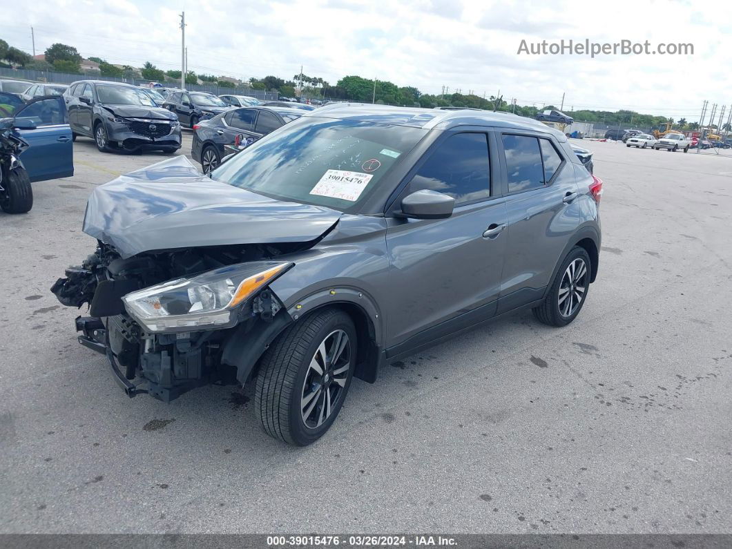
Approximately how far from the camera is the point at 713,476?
10.8ft

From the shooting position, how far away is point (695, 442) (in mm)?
3631

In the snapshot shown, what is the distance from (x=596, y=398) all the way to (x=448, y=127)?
2127 mm

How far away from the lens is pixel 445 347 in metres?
4.71

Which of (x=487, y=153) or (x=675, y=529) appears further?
(x=487, y=153)

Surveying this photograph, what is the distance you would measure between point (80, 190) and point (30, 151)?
187 cm

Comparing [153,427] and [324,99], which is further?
[324,99]

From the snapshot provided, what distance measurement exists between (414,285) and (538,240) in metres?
1.48

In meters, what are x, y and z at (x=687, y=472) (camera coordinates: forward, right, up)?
(3.31, 1.80, -1.11)

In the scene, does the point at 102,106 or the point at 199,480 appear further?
the point at 102,106

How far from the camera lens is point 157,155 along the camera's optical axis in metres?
15.4

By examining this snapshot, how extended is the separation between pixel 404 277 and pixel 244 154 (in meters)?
1.82

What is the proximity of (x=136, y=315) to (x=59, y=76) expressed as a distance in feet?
200

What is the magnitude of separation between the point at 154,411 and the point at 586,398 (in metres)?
2.84

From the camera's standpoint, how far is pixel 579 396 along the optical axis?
162 inches

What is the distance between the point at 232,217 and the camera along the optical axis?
2992mm

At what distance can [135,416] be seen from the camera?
11.0ft

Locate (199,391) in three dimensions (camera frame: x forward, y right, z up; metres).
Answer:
(3.67, -1.03, -0.73)

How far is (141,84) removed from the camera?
53.3 m

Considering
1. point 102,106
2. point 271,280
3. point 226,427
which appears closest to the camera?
point 271,280

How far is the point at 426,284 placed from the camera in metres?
3.62

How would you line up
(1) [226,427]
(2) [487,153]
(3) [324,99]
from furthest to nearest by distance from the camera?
(3) [324,99]
(2) [487,153]
(1) [226,427]

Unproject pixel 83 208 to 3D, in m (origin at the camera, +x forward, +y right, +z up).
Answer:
(8.34, -3.99, 0.93)
